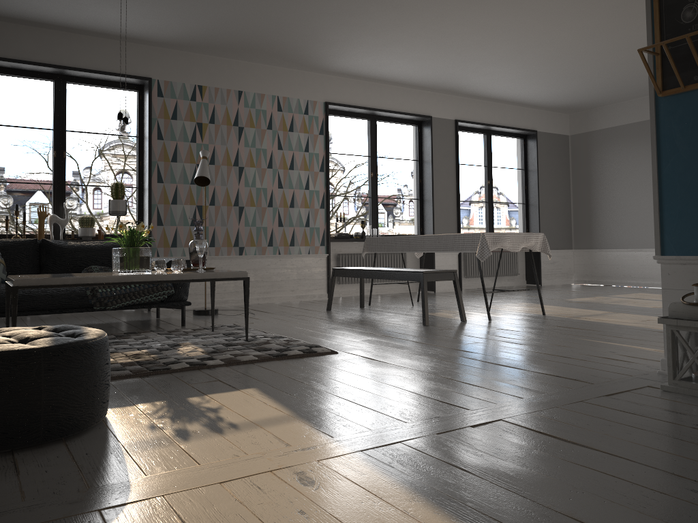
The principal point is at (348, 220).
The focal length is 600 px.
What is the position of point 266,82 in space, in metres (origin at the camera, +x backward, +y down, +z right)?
(-7.62, -1.75, -1.04)

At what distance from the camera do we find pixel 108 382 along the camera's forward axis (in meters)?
2.32

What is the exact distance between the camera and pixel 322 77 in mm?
8049

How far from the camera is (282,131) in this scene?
7699 millimetres

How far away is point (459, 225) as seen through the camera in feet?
30.1

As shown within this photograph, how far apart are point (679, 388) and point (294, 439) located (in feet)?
5.64

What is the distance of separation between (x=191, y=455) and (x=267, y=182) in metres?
5.79

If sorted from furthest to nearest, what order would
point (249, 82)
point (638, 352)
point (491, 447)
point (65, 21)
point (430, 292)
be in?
point (430, 292), point (249, 82), point (65, 21), point (638, 352), point (491, 447)

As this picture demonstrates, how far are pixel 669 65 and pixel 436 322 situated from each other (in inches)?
116

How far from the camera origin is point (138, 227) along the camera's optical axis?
13.5ft

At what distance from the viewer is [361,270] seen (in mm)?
5955

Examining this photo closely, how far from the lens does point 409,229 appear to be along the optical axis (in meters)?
47.7

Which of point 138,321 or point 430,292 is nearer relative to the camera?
point 138,321

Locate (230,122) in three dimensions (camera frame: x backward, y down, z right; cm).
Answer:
(-733, -119, -144)

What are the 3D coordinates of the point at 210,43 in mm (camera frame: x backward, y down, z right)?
(-6801, -1999, -1557)

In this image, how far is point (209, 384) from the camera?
9.68 feet

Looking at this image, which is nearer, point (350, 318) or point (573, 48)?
point (350, 318)

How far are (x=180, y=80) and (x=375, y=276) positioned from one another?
337 cm

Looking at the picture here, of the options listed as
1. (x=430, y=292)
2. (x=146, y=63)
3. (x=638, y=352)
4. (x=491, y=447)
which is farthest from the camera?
(x=430, y=292)

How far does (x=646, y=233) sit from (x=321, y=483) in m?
9.13

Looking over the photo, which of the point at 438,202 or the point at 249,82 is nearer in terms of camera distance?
the point at 249,82

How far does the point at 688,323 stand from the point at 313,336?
265cm

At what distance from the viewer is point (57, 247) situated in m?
5.24
